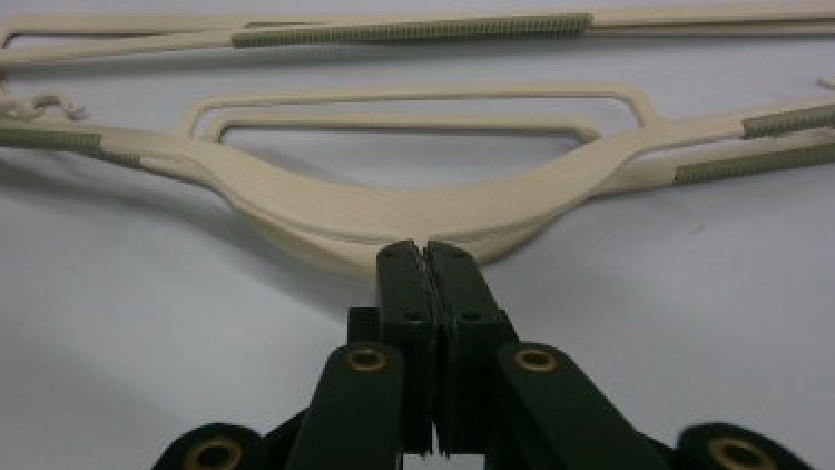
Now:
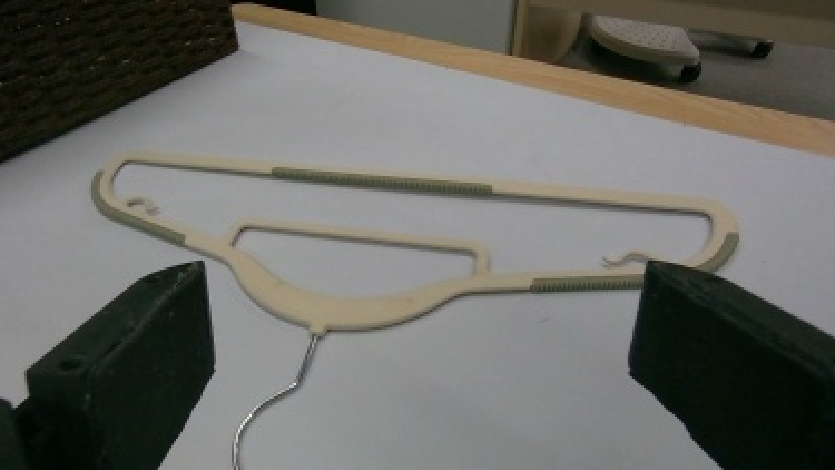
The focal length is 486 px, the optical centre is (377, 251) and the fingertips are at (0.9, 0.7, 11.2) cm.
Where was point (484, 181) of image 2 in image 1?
[573, 11]
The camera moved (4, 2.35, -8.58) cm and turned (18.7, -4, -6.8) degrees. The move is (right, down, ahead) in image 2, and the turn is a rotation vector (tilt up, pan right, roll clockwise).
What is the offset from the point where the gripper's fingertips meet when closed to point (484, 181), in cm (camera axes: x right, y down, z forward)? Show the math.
Match in image 1: (573, 11)
Lens distortion: small
Corrected for the turn = (573, 11) rotated by (-18.7, 4, 6.8) degrees = (610, 206)
Disparity in x = 610 − 484 = 126 px
Pixels from centre = 610 − 377 = 233 px
Depth = (focal length × move right − pixels from centre × move ahead) / disparity = (486 × 4 − 233 × (-8.58)) / 126 = (1944 − (-1999.14)) / 126 = 3943.14 / 126 = 31.3 cm
Right of the camera = (x − centre x) × depth / focal length = (484 − 377) × 31.3 / 486 = 6.9 cm
Down from the camera = (y − centre y) × depth / focal length = (181 − 251) × 31.3 / 486 = -4.5 cm
Offset = (right, down, depth) − fingertips = (6.9, -4.5, 31.3) − (0.9, 0.7, 11.2) = (6.0, -5.2, 20.1) cm
Would the fingertips close on that exact spot? no
